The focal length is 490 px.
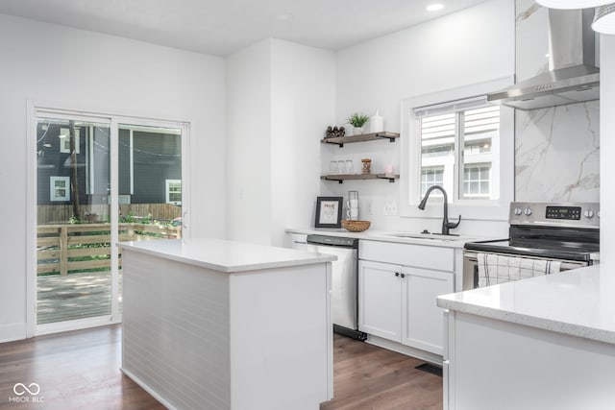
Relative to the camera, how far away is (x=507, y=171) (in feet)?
11.8

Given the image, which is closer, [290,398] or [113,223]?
[290,398]

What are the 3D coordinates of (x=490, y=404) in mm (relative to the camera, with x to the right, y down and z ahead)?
(467, 509, 1251)

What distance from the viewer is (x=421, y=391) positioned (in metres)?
2.97

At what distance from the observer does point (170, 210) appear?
5.08m

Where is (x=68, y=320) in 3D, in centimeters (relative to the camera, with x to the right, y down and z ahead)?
(-216, 104, 444)

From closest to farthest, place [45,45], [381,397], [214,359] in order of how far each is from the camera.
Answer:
1. [214,359]
2. [381,397]
3. [45,45]

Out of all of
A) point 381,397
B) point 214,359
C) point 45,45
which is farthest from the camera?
point 45,45

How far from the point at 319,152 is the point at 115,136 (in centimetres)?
198

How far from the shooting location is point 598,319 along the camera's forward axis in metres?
1.10

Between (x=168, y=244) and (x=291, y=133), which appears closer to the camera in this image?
(x=168, y=244)

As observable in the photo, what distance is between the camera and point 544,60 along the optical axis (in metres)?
3.37

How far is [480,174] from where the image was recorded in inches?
152

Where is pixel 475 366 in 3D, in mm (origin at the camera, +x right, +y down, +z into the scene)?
(440, 424, 1288)

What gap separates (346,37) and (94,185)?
2.74 m

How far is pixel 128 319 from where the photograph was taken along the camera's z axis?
3277 millimetres

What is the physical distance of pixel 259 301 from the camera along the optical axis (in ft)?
7.75

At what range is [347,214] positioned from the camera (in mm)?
4801

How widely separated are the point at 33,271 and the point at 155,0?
2.47 m

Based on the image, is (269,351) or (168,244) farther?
(168,244)

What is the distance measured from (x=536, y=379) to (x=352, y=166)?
372 centimetres

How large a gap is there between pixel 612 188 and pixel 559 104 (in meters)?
1.18

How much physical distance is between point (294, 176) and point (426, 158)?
1.29 m
